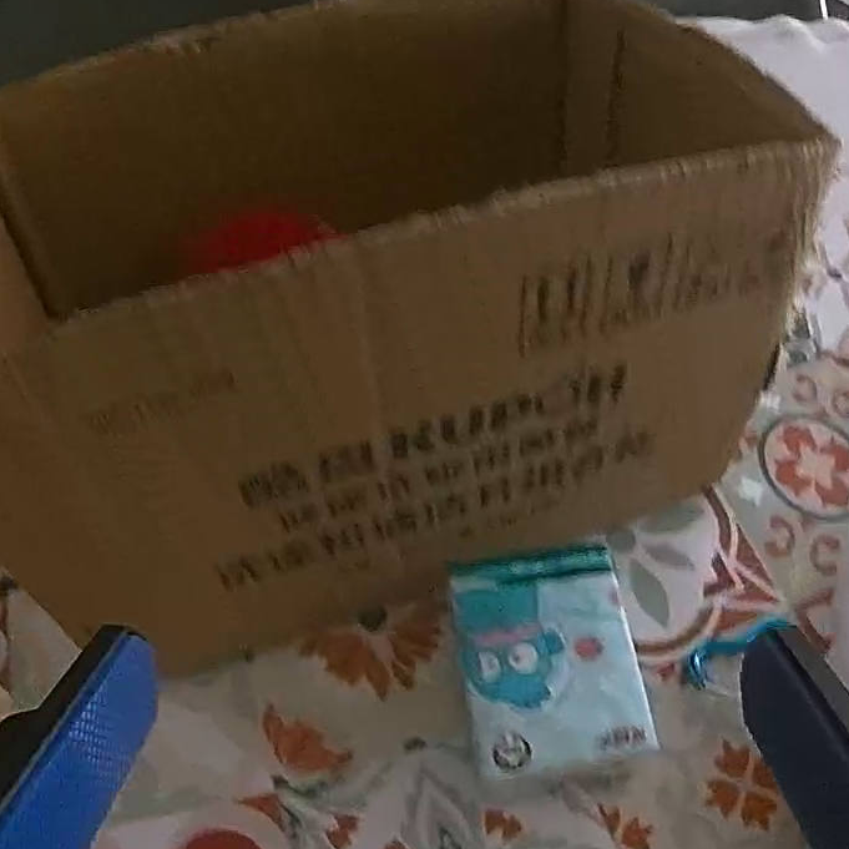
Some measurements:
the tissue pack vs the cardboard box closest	The cardboard box.
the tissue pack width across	4.9 centimetres.
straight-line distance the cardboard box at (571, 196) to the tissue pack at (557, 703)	13.4 centimetres.
